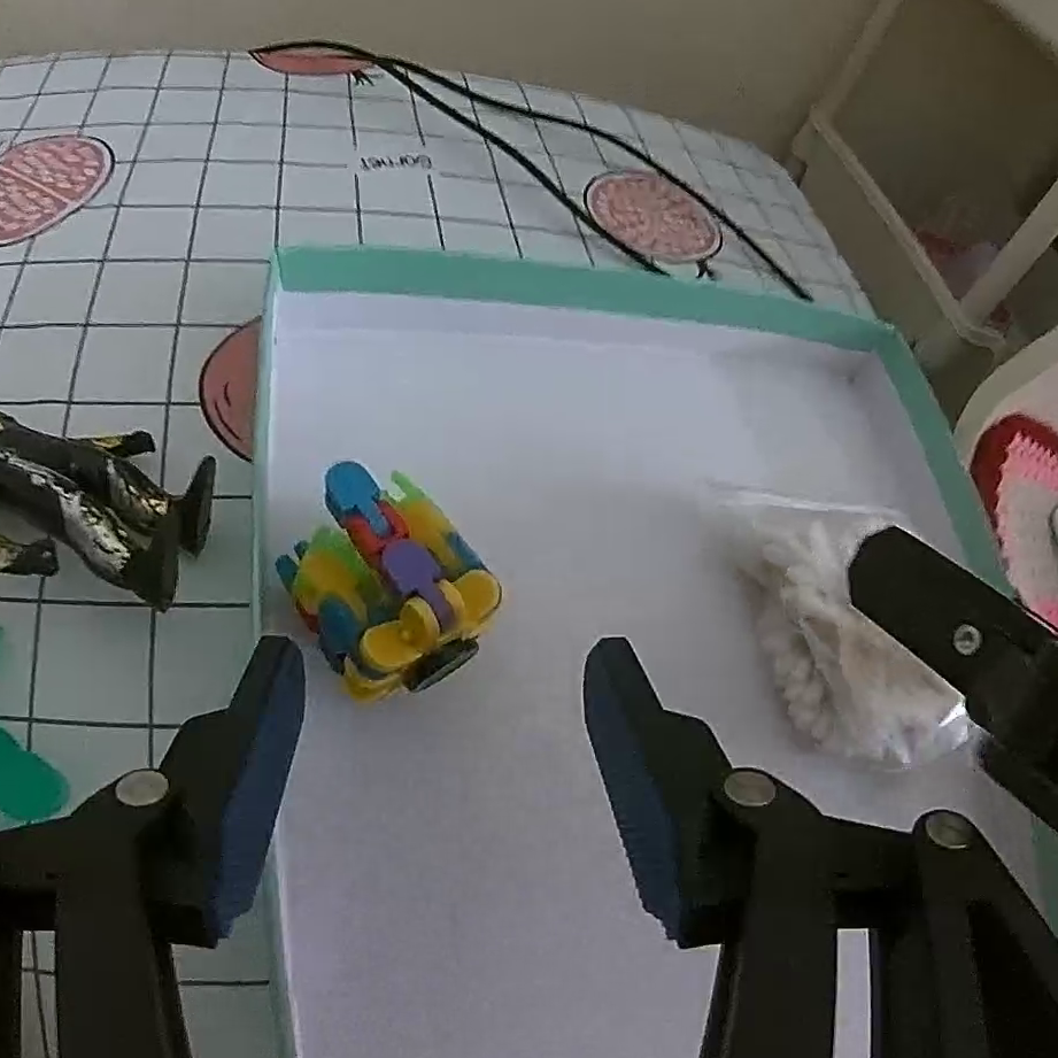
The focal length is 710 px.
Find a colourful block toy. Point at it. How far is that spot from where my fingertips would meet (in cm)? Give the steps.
Where the fingertips would meet: pixel (437, 660), depth ≈ 13.1 cm
Colourful block toy: pixel (394, 595), depth ≈ 13.2 cm
Ahead = object depth − fingertip depth = 13.2 − 13.1 = 0.1 cm
Right of the fingertips ≈ -0.8 cm
Down from the fingertips ≈ -1.2 cm
Total distance = √(ahead² + right² + down²) = √(0.1² + (-0.8)² + (-1.2)²) = 1.4 cm
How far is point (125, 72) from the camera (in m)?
0.27
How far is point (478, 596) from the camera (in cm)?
13.9
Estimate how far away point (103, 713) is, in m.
0.14
